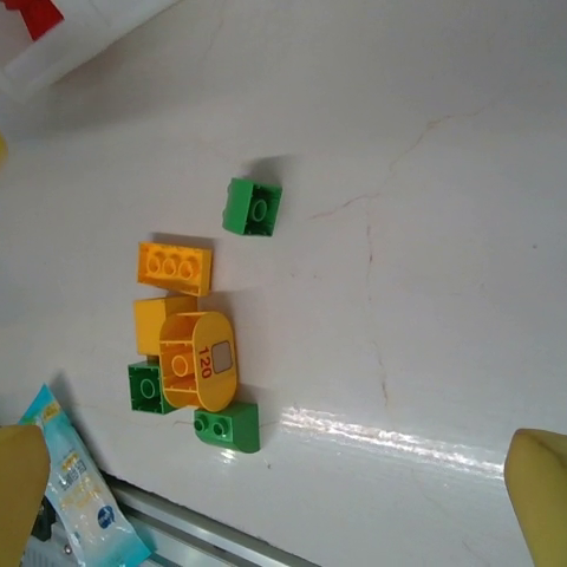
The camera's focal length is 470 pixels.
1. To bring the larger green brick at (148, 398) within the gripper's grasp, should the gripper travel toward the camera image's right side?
no
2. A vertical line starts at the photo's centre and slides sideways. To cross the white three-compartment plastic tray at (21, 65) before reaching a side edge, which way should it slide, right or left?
left
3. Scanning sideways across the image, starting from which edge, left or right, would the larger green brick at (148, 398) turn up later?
right
